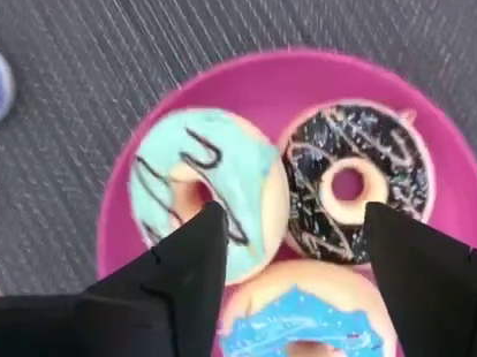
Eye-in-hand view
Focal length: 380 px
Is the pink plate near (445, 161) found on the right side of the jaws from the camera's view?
yes
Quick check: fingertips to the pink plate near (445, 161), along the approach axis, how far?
Approximately 7.5 centimeters.
